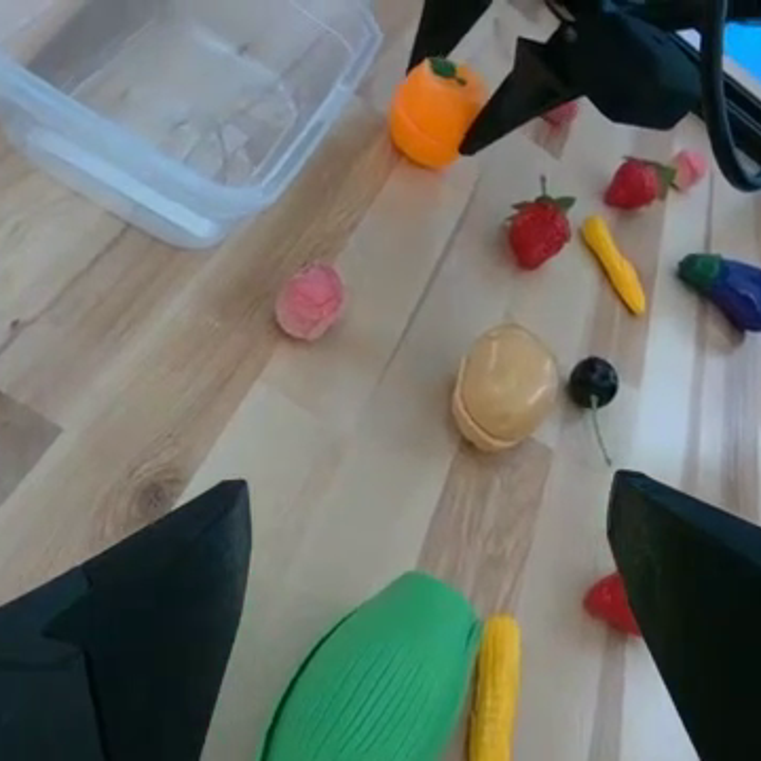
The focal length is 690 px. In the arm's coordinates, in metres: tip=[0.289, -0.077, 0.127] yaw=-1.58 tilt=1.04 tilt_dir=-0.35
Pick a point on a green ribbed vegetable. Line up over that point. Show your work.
Green ribbed vegetable: pixel (368, 709)
Where the gripper would land: (184, 670)
Gap right in the image ≈ 0.041 m
Gap up in the image ≈ -0.014 m
Image right, in the arm's axes = (cos(yaw), sin(yaw)) = (cos(-1.58), sin(-1.58)) = (-0.009, -1.000)
Image up, in the arm's axes = (-sin(yaw), cos(yaw)) = (1.000, -0.009)
Move = gap right × image right + gap up × image up = 0.041 × (-0.009, -1.000) + (-0.014) × (1.000, -0.009) = (-0.014, -0.041) m
New position = tip + move = (0.289, -0.077) + (-0.014, -0.041) = (0.275, -0.118) m
Length of the move = √((-0.014)² + (-0.041)²) = 0.043 m
Lined up before the move (within 0.02 m)? 0.043 ≥ 0.02, so no
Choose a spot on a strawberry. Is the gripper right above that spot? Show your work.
Strawberry: pixel (537, 223)
Where the gripper would land: (184, 670)
Gap right in the image ≈ 0.146 m
Gap up in the image ≈ 0.234 m
Image right, in the arm's axes = (cos(yaw), sin(yaw)) = (cos(-1.58), sin(-1.58)) = (-0.009, -1.000)
Image up, in the arm's axes = (-sin(yaw), cos(yaw)) = (1.000, -0.009)
Move = gap right × image right + gap up × image up = 0.146 × (-0.009, -1.000) + 0.234 × (1.000, -0.009) = (0.233, -0.148) m
New position = tip + move = (0.289, -0.077) + (0.233, -0.148) = (0.522, -0.225) m
Length of the move = √(0.233² + (-0.148)²) = 0.276 m
Lined up (within 0.02 m)? 0.276 ≥ 0.02, so no
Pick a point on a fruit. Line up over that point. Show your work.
Fruit: pixel (438, 94)
Where the gripper would land: (184, 670)
Gap right in the image ≈ 0.075 m
Gap up in the image ≈ 0.280 m
Image right, in the arm's axes = (cos(yaw), sin(yaw)) = (cos(-1.58), sin(-1.58)) = (-0.009, -1.000)
Image up, in the arm's axes = (-sin(yaw), cos(yaw)) = (1.000, -0.009)
Move = gap right × image right + gap up × image up = 0.075 × (-0.009, -1.000) + 0.280 × (1.000, -0.009) = (0.279, -0.078) m
New position = tip + move = (0.289, -0.077) + (0.279, -0.078) = (0.568, -0.155) m
Length of the move = √(0.279² + (-0.078)²) = 0.290 m
Lined up before the move (within 0.02 m)? 0.290 ≥ 0.02, so no
